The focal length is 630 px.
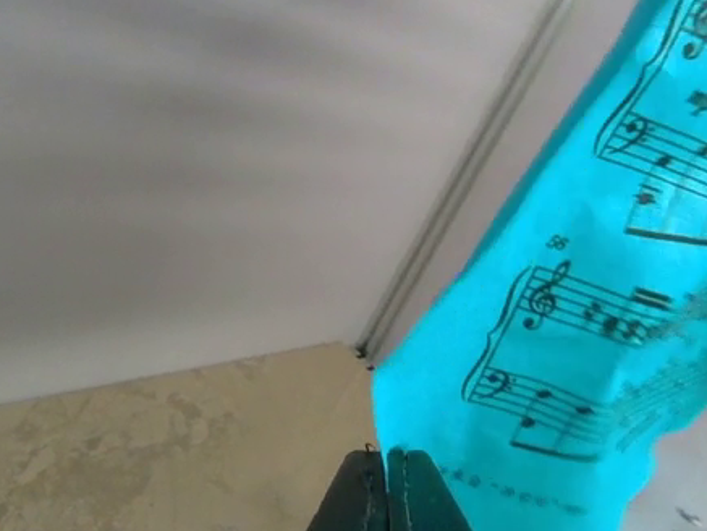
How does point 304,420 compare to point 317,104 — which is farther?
point 304,420

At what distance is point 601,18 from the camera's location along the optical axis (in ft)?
2.657

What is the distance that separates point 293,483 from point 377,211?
0.375 meters

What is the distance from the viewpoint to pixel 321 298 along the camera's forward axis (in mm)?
933

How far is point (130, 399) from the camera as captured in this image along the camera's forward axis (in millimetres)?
752

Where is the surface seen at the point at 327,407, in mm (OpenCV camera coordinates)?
(-36, 199, 894)

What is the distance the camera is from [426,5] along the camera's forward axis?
702 mm

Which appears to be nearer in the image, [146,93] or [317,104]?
[146,93]

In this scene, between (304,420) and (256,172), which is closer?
(256,172)

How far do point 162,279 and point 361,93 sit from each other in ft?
1.003

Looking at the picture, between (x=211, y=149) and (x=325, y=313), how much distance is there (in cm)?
39.1

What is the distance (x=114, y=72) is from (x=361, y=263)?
0.493 meters

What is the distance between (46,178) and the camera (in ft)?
1.792

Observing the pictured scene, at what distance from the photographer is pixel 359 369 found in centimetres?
100.4

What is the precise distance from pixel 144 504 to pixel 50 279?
0.242 m

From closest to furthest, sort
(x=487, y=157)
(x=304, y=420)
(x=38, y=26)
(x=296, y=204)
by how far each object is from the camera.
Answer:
(x=38, y=26) < (x=296, y=204) < (x=304, y=420) < (x=487, y=157)

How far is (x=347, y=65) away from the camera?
68.2cm

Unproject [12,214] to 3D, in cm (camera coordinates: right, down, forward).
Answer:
(-29.1, -4.4, 54.7)

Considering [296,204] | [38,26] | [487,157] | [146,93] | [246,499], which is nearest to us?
[38,26]

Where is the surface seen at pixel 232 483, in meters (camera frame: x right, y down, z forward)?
(-0.135, 0.243, 0.713)

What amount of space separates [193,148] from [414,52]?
0.289m

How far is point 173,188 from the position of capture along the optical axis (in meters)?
0.639

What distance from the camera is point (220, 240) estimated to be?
2.385ft
